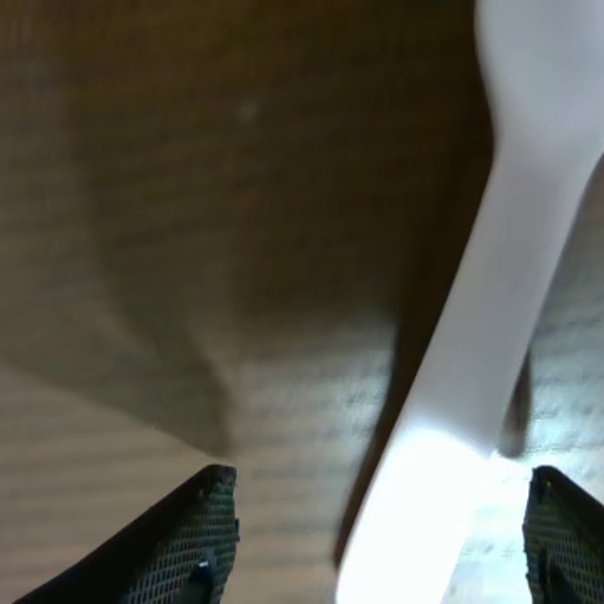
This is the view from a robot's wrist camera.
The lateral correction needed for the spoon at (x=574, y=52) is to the right.
